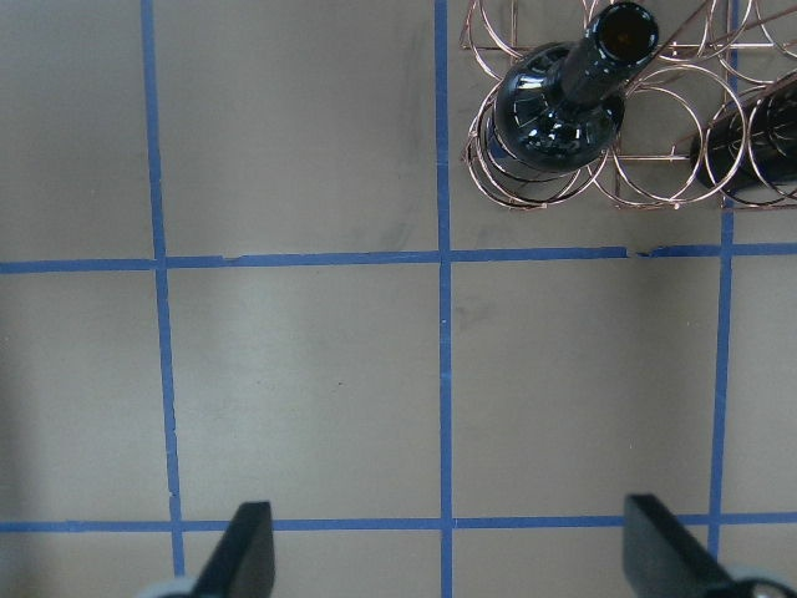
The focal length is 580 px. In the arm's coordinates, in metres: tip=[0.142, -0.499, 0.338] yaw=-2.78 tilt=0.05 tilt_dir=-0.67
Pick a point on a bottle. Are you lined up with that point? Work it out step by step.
Bottle: at (561, 100)
Spot straight below the gripper: (426, 346)
Error right in the picture ≈ 0.065 m
Error up in the picture ≈ 0.149 m
Picture right, in the arm's axes = (cos(yaw), sin(yaw)) = (cos(-2.78), sin(-2.78)) = (-0.935, -0.354)
Picture up, in the arm's axes = (-sin(yaw), cos(yaw)) = (0.354, -0.935)
Move = error right × picture right + error up × picture up = 0.065 × (-0.935, -0.354) + 0.149 × (0.354, -0.935) = (-0.008, -0.162) m
Target = tip + move = (0.142, -0.499) + (-0.008, -0.162) = (0.134, -0.661) m
Length of the move = √((-0.008)² + (-0.162)²) = 0.162 m
Lined up (within 0.02 m)? 0.162 ≥ 0.02, so no
